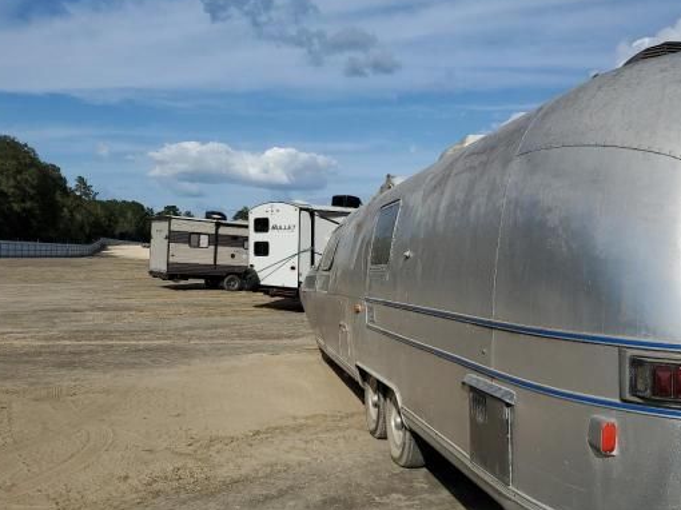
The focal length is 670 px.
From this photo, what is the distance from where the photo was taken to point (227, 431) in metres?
6.70

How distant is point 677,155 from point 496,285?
1.05 meters

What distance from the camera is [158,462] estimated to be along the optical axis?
5.78 metres

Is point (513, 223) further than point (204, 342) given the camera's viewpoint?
No

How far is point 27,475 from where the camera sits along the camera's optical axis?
5357 millimetres

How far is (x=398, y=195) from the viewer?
5.71 meters

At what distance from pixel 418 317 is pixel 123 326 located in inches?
470

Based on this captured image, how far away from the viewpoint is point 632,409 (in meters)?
2.61

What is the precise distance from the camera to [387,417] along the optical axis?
18.8ft

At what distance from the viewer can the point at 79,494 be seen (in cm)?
503

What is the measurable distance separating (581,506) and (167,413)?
5372mm

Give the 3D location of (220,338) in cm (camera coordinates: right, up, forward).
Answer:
(-241, -169, 1346)

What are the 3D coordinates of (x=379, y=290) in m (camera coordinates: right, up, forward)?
(0.33, -0.29, 5.50)

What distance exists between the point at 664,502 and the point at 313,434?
448cm

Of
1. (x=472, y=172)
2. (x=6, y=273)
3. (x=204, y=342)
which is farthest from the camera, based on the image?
(x=6, y=273)

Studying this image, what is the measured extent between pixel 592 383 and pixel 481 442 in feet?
3.20

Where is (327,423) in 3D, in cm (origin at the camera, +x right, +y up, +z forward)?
(-13, -180, 704)

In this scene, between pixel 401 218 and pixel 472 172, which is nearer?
pixel 472 172

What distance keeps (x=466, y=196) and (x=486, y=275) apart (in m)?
0.66

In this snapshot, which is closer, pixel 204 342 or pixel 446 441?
pixel 446 441

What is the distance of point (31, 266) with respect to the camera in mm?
42995

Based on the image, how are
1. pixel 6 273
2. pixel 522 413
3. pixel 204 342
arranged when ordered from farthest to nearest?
1. pixel 6 273
2. pixel 204 342
3. pixel 522 413

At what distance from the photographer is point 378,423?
248 inches
